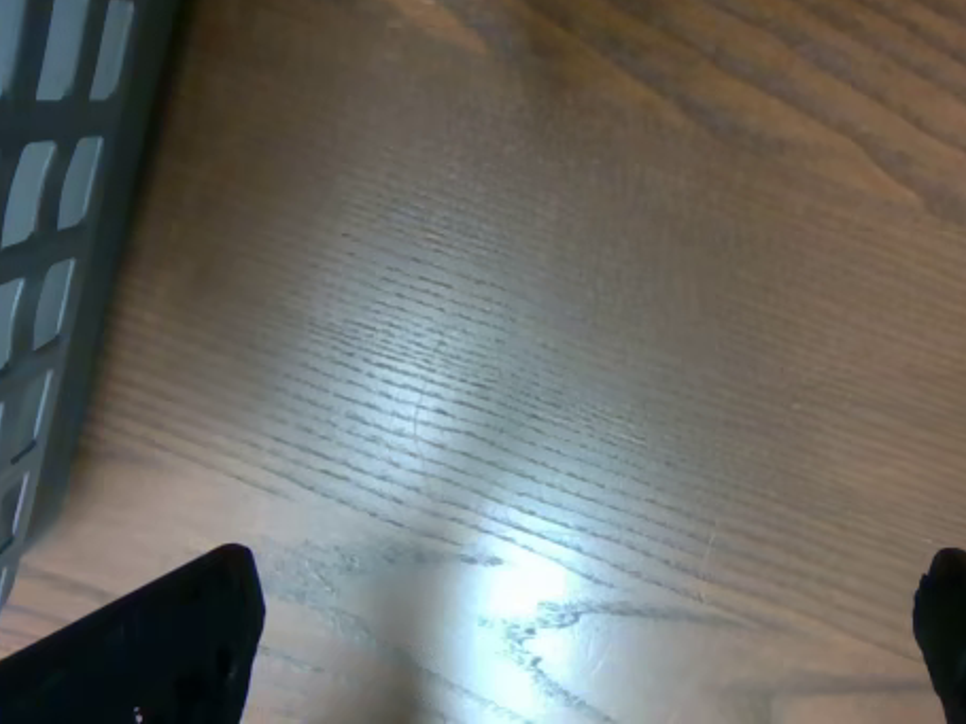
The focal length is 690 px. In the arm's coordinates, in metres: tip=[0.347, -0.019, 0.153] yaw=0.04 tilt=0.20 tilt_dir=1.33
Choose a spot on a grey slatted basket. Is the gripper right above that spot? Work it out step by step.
Grey slatted basket: pixel (35, 35)
Where the gripper would land: (557, 320)
Offset right in the picture ≈ -0.112 m
Offset up in the picture ≈ 0.083 m
Picture right, in the arm's axes = (cos(yaw), sin(yaw)) = (cos(0.04), sin(0.04)) = (0.999, 0.040)
Picture up, in the arm's axes = (-sin(yaw), cos(yaw)) = (-0.040, 0.999)
Move = offset right · picture right + offset up · picture up = -0.112 · (0.999, 0.040) + 0.083 · (-0.040, 0.999) = (-0.115, 0.078) m
Target = tip + move = (0.347, -0.019) + (-0.115, 0.078) = (0.232, 0.059) m
Distance to move = √((-0.115)² + 0.078²) = 0.139 m
Lined up (within 0.02 m)? 0.139 ≥ 0.02, so no
